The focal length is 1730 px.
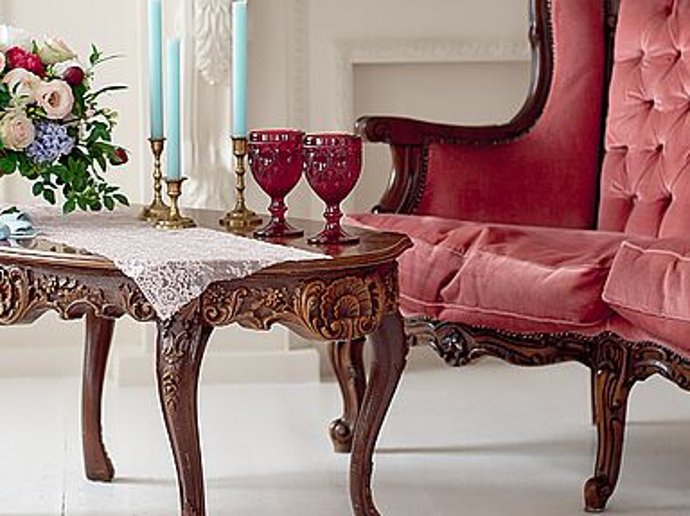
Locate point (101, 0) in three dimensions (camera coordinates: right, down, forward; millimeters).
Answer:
(-619, -654, 4348)

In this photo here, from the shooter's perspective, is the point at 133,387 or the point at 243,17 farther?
the point at 133,387

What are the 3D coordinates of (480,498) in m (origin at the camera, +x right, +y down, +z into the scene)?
(0.24, 0.43, 3.14)

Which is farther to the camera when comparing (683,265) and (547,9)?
(547,9)

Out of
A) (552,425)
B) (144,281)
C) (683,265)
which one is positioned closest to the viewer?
(144,281)

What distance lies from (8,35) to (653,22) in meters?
1.59

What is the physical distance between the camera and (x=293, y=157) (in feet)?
8.92

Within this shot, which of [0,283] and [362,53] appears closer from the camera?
[0,283]

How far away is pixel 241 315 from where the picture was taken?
2.48m

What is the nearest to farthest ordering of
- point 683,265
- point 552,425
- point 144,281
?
point 144,281, point 683,265, point 552,425

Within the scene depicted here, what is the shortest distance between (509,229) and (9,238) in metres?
1.08

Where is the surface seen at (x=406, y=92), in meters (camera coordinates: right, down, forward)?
(0.16, -0.43, 4.47)

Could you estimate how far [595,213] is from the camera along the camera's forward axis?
3823 millimetres

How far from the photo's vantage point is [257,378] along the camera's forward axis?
4.34 metres

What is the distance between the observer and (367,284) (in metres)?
2.57

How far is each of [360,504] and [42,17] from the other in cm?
202

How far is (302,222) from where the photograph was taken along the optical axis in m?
2.93

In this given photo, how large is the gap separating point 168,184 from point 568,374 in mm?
1838

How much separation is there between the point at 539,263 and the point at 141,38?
1.62 m

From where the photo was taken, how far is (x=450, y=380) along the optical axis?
432 cm

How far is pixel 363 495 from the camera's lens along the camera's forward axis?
278cm

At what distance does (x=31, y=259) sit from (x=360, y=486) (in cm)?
65

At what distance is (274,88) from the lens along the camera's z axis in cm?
434
